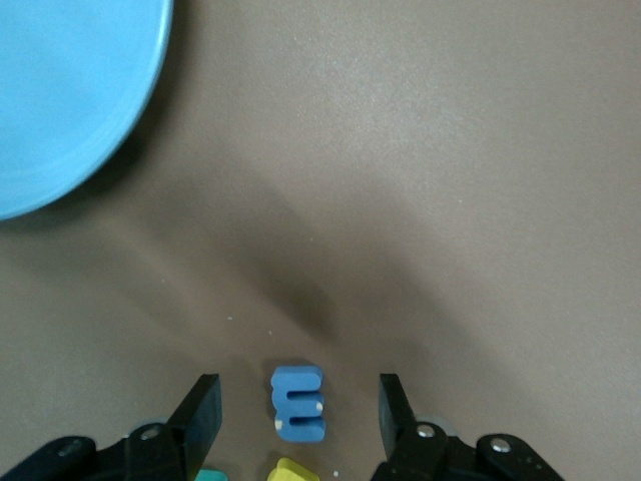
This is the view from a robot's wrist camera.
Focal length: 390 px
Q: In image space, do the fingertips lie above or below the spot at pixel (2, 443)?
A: Above.
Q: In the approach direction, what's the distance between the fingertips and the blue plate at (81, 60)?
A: Roughly 0.011 m.
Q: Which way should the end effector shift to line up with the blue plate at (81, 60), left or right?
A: Left.
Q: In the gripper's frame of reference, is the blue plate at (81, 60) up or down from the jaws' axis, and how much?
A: Up by 0.140 m.
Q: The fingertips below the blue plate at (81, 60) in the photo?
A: Yes.
